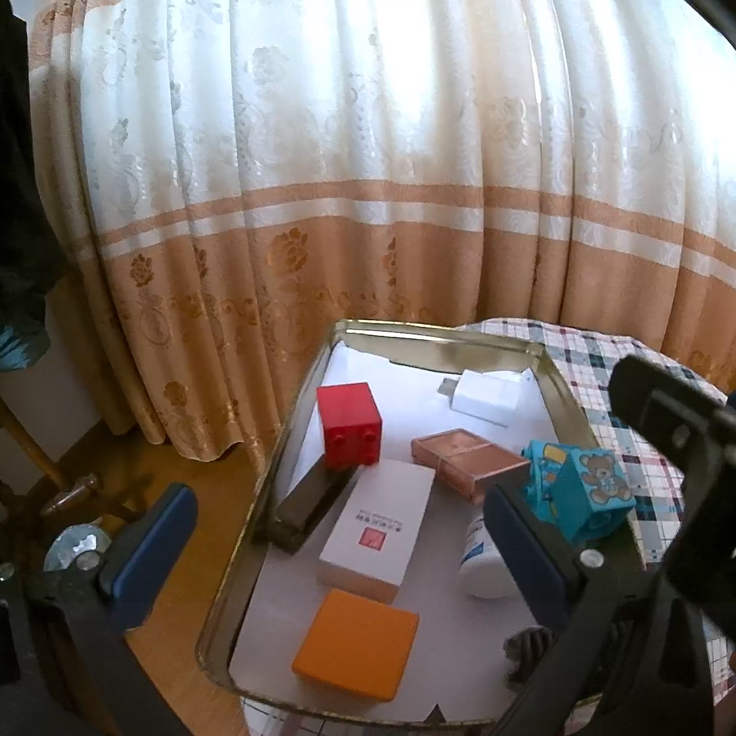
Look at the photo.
1. Scanning upward from the bottom edge of the image, which of the red toy brick at (350, 418) or the orange block at (356, 645) do you hit last?
the red toy brick
2. Does the red toy brick at (350, 418) fail to be farther from the lens than the orange block at (356, 645)?
no
